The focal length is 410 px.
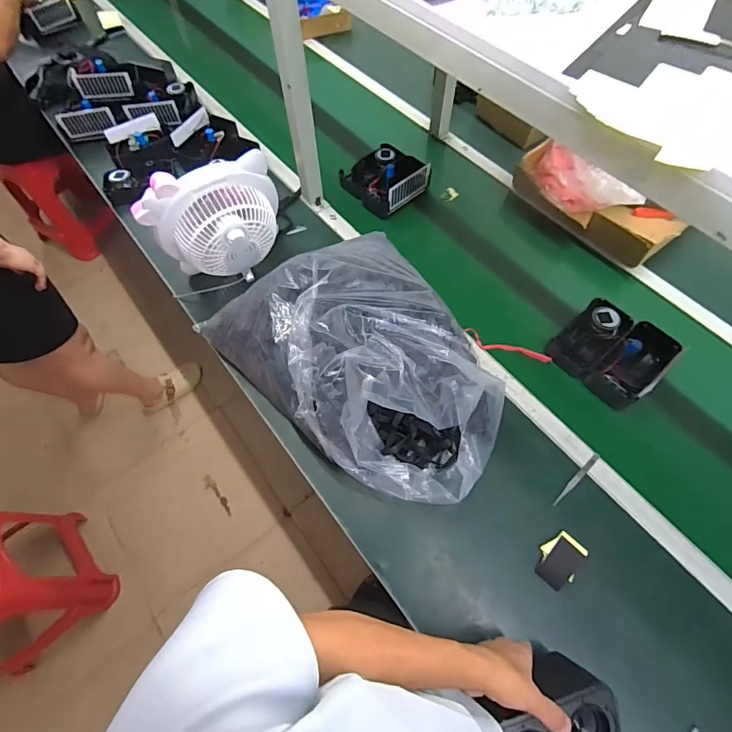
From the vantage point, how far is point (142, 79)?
118.8cm

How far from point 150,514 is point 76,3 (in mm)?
1768

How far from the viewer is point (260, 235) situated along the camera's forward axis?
2.790 ft

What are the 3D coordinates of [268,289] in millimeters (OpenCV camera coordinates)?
(-186, -147, 793)

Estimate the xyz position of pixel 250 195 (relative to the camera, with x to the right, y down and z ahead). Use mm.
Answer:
(-230, -341, 829)

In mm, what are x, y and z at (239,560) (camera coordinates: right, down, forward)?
(-424, 652, 1387)

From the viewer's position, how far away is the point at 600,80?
17.21 inches

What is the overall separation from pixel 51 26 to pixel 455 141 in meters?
1.415

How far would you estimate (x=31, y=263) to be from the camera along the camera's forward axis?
954 mm

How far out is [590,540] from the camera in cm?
68.2

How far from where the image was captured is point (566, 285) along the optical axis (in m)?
1.051

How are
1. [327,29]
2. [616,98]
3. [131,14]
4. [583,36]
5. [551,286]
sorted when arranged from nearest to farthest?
[616,98] → [583,36] → [551,286] → [327,29] → [131,14]

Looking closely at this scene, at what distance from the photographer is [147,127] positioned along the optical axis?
3.615 feet

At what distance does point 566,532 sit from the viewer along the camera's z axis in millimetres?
693

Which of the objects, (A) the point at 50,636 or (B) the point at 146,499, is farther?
(B) the point at 146,499

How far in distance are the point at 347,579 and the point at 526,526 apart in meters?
0.823

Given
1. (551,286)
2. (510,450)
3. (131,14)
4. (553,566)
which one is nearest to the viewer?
(553,566)

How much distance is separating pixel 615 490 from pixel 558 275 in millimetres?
560

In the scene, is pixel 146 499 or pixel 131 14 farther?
pixel 131 14

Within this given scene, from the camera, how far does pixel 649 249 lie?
88.6 centimetres

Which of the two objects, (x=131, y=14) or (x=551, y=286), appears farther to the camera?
(x=131, y=14)

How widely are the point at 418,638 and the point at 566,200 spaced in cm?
101.1

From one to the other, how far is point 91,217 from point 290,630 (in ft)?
6.668
